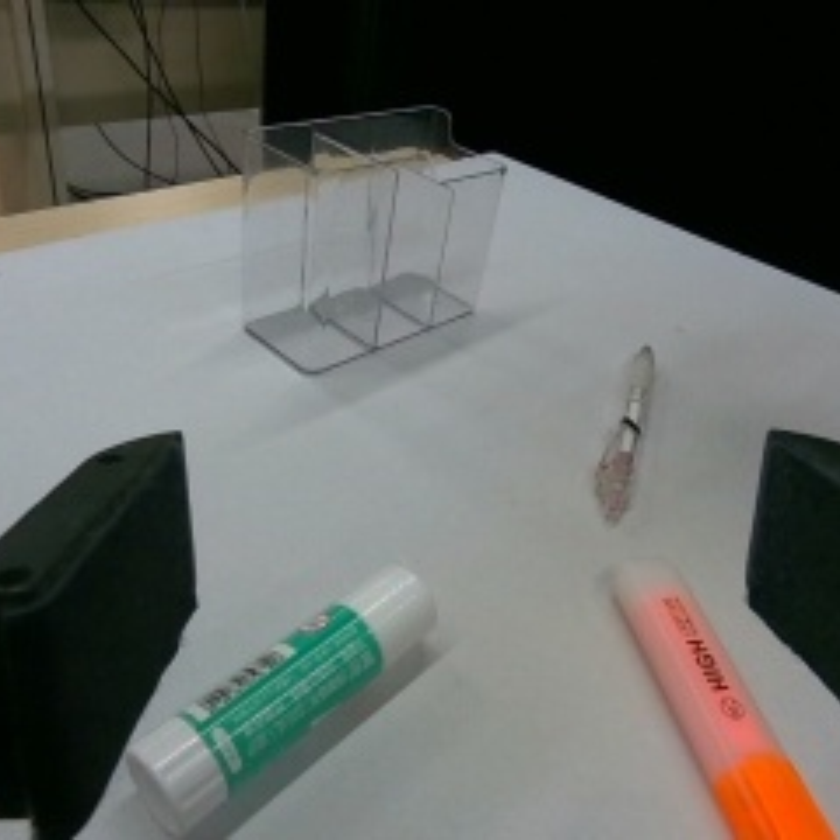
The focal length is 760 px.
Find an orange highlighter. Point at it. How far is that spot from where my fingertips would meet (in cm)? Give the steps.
Where the fingertips would meet: pixel (477, 471), depth ~ 11.4 cm
Orange highlighter: pixel (761, 792), depth ~ 21.0 cm
Ahead = object depth - fingertip depth = 21.0 - 11.4 = 9.6 cm
Right of the fingertips ~ 8.8 cm
Down from the fingertips ~ 9.6 cm
Total distance = sqrt(ahead**2 + right**2 + down**2) = sqrt(9.6**2 + 8.8**2 + 9.6**2) = 16.2 cm
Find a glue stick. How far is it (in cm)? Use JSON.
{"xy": [215, 743], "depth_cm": 19.1}
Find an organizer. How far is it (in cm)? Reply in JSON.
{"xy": [369, 197], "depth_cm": 34.3}
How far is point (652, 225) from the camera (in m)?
0.612
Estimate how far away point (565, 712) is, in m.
0.239
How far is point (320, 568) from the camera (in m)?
0.273
